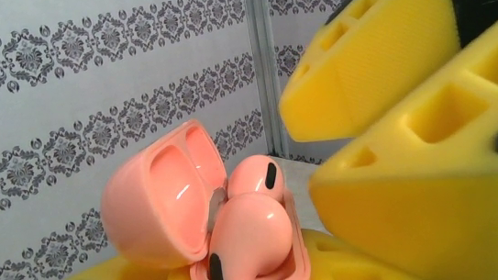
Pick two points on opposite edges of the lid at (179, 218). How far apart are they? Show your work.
Actual size ~ 2.1 cm
Edge pixels: (137, 154), (204, 255)
Apparent size = sqrt((204 - 137)**2 + (255 - 154)**2) = 121 px
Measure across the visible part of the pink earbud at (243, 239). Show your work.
Actual size ~ 1.5 cm
Edge pixels: (210, 239), (292, 239)
Apparent size = 292 - 210 = 82 px
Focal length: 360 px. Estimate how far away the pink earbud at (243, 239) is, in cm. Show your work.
Depth = focal length * actual size / apparent size = 360 * 1.5 / 82 = 6.6 cm
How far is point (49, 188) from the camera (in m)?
0.487
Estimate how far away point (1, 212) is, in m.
0.443
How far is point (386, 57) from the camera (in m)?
0.104
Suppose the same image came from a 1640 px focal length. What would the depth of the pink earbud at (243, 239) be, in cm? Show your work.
Depth = focal length * actual size / apparent size = 1640 * 1.5 / 82 = 30.0 cm
